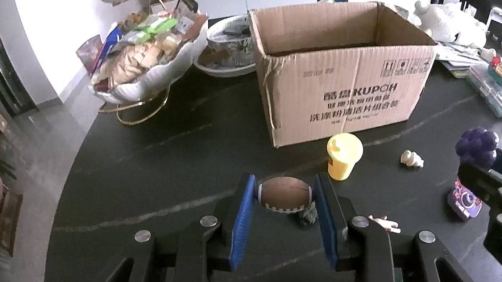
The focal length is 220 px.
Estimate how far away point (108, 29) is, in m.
1.80
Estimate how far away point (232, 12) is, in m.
1.29
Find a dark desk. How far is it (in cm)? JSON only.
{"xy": [175, 152], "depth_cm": 32.5}
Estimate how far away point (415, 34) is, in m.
0.27
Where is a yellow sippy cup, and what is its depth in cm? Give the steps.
Location: (343, 156)
Edges: (328, 157), (362, 155)
Apparent span = sqrt((362 - 328)^2 + (157 - 155)^2) = 34 px
Real span ≈ 3.9 cm
Distance from the camera = focal length * real span / apparent span = 220 * 3.9 / 34 = 25.2 cm
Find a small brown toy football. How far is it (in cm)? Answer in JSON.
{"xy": [285, 192], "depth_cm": 10.9}
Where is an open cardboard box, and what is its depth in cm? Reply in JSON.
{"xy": [341, 73], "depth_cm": 23.5}
